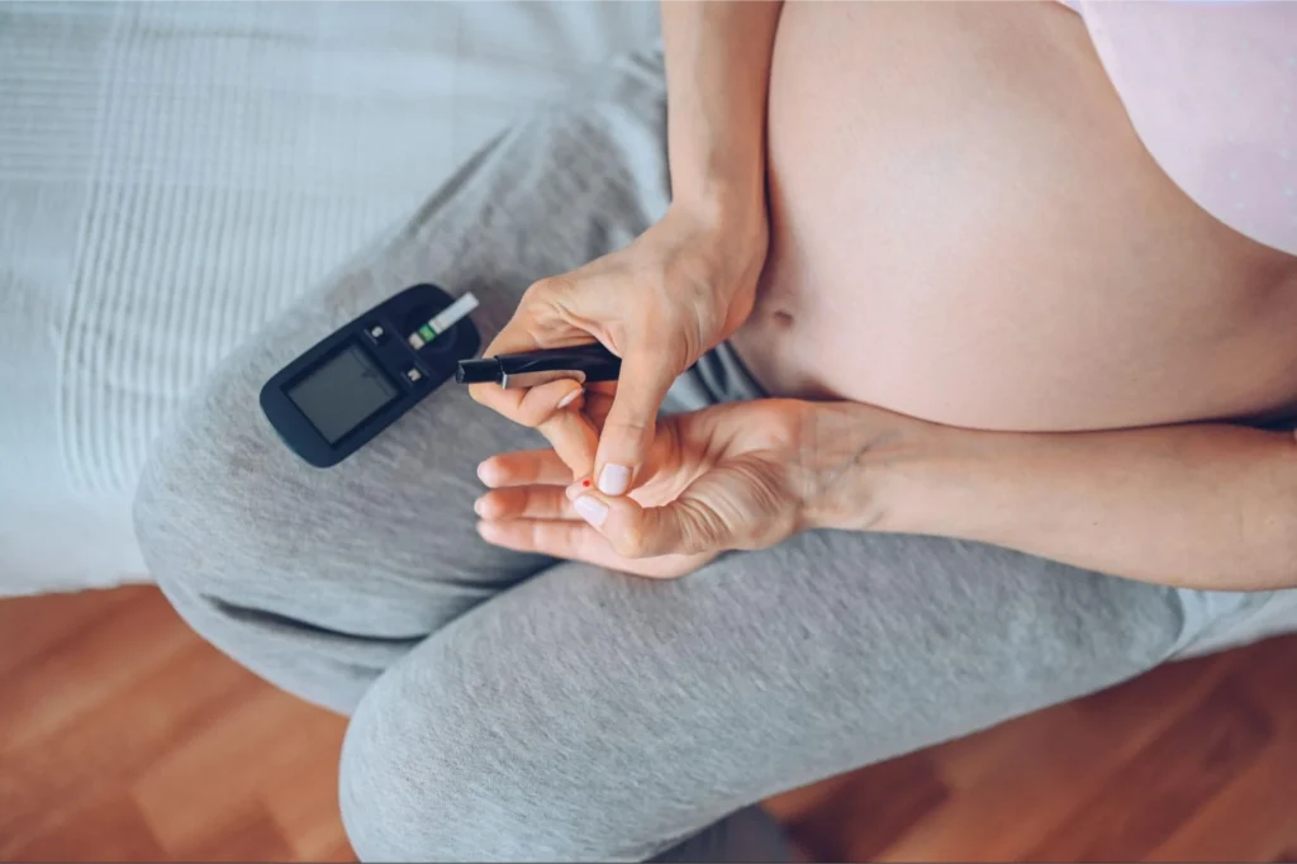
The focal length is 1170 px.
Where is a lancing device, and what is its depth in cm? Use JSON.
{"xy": [542, 368], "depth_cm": 54.0}
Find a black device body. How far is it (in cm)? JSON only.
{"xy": [365, 378], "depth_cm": 59.2}
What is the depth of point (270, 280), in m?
0.687
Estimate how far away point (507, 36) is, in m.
0.761
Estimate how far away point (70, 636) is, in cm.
72.1
